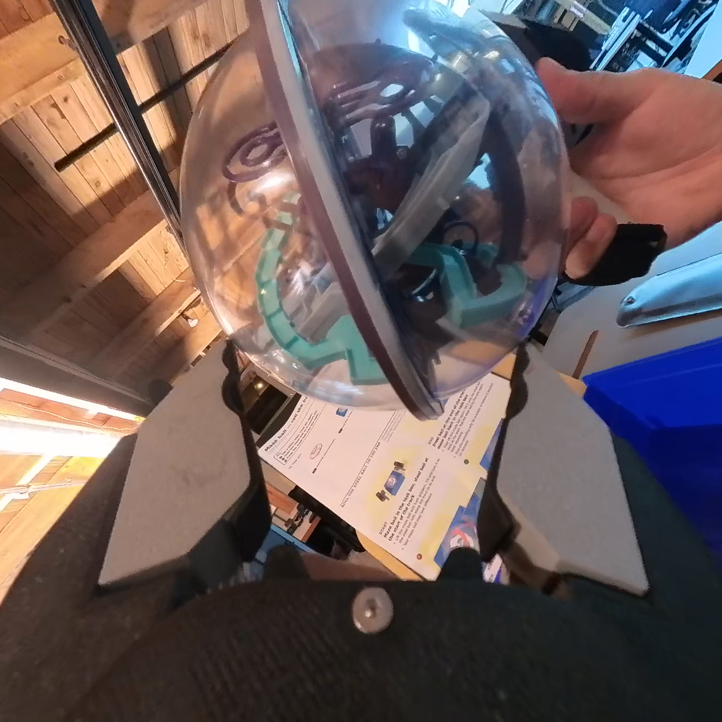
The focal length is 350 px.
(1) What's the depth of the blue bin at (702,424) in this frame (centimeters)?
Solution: roughly 35.8 cm
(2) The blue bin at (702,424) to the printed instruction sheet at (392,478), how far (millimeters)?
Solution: roughly 358 mm
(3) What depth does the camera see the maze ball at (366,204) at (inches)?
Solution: roughly 3.4 in
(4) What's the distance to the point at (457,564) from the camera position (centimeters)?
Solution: roughly 5.7 cm
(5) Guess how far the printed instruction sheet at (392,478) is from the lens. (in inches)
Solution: roughly 18.6 in
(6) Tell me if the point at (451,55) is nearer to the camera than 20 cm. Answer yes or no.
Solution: yes
